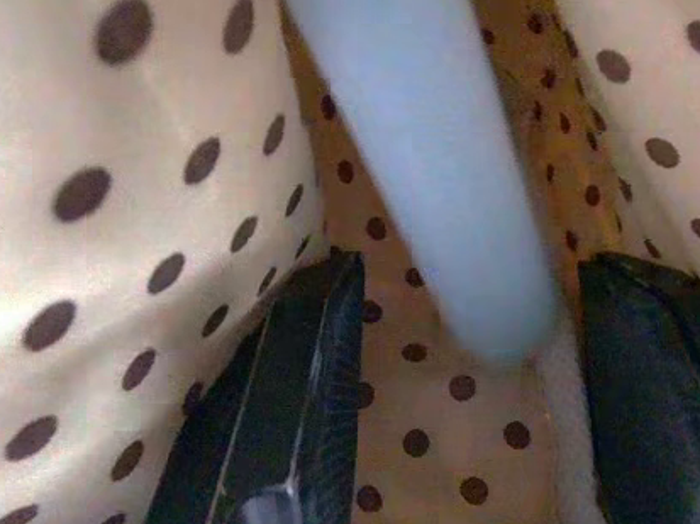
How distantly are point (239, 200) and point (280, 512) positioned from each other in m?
0.03

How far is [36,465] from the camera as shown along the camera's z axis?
6.7cm

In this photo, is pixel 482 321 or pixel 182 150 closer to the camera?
pixel 182 150

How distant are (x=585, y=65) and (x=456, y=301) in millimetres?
36

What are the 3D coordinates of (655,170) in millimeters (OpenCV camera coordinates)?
(36, -11, 74)

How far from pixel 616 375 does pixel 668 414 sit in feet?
0.04

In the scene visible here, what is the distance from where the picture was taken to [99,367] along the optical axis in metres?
0.07

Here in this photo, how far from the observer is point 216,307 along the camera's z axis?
0.07 metres

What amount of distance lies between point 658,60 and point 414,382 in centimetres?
6.6

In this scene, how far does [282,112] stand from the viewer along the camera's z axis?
66 millimetres

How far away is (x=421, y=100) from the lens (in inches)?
2.78

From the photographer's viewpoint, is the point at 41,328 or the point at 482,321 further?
the point at 482,321

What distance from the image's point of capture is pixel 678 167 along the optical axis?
7.1cm

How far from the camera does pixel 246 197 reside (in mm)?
64

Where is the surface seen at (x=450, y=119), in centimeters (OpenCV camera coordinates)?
(1.1, -1.6, 7.2)

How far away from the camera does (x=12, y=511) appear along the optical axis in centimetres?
6.5

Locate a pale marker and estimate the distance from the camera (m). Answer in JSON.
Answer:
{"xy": [394, 61], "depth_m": 0.067}
